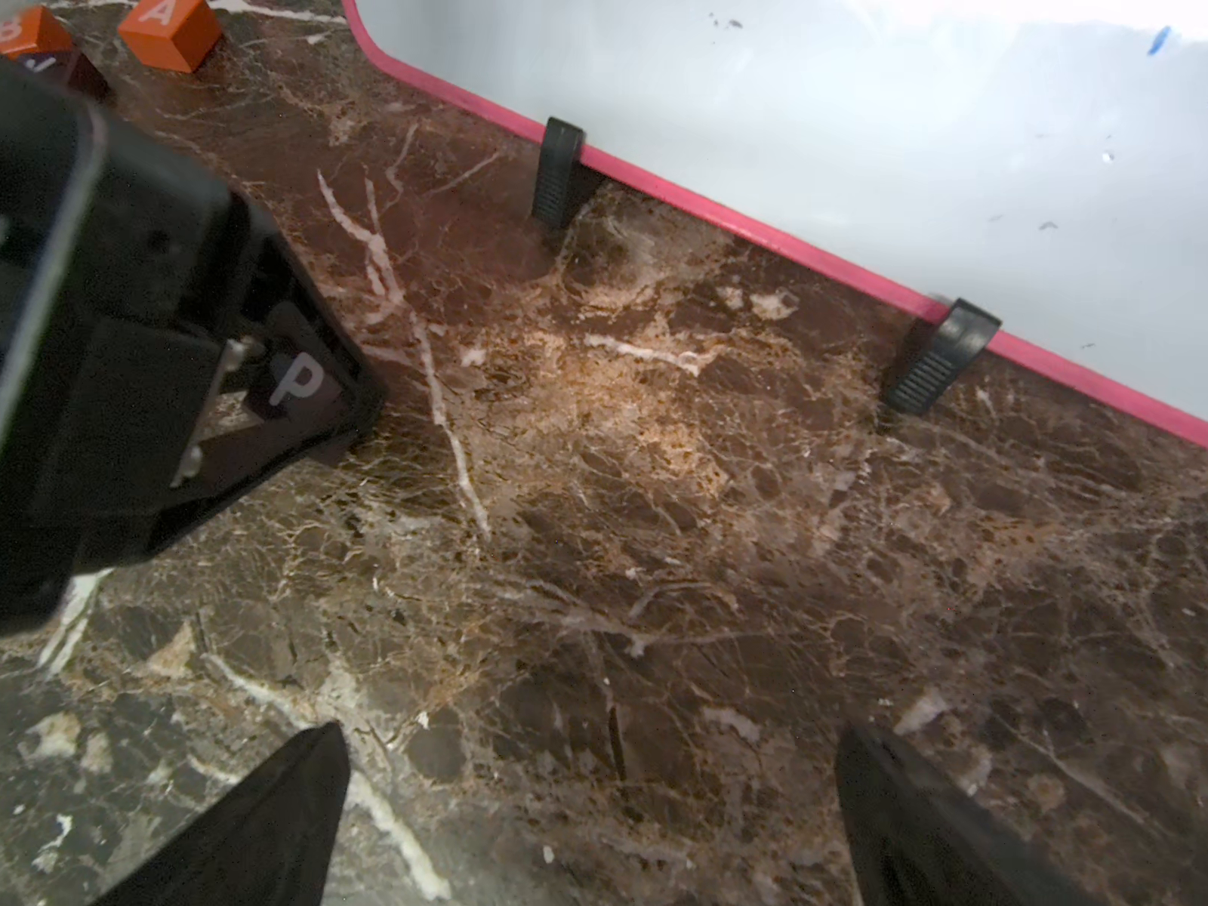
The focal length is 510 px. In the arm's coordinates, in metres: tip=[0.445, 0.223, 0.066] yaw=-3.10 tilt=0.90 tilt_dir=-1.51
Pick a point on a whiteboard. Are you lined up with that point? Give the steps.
Whiteboard: pixel (1060, 167)
Spot straight below the gripper: (590, 745)
Error right in the image ≈ 0.123 m
Error up in the image ≈ 0.127 m
Image right, in the arm's axes = (cos(yaw), sin(yaw)) = (cos(-3.10), sin(-3.10)) = (-0.999, -0.042)
Image up, in the arm's axes = (-sin(yaw), cos(yaw)) = (0.042, -0.999)
Move = error right × image right + error up × image up = 0.123 × (-0.999, -0.042) + 0.127 × (0.042, -0.999) = (-0.118, -0.132) m
Target = tip + move = (0.445, 0.223) + (-0.118, -0.132) = (0.327, 0.091) m
Distance to move = √((-0.118)² + (-0.132)²) = 0.177 m
Lined up (within 0.02 m)? 0.177 ≥ 0.02, so no
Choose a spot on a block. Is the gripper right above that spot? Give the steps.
Block: pixel (169, 32)
Spot straight below the gripper: (590, 745)
Error right in the image ≈ -0.191 m
Error up in the image ≈ 0.269 m
Image right, in the arm's axes = (cos(yaw), sin(yaw)) = (cos(-3.10), sin(-3.10)) = (-0.999, -0.042)
Image up, in the arm's axes = (-sin(yaw), cos(yaw)) = (0.042, -0.999)
Move = error right × image right + error up × image up = -0.191 × (-0.999, -0.042) + 0.269 × (0.042, -0.999) = (0.202, -0.261) m
Target = tip + move = (0.445, 0.223) + (0.202, -0.261) = (0.647, -0.038) m
Distance to move = √(0.202² + (-0.261)²) = 0.330 m
Lined up (within 0.02 m)? 0.330 ≥ 0.02, so no
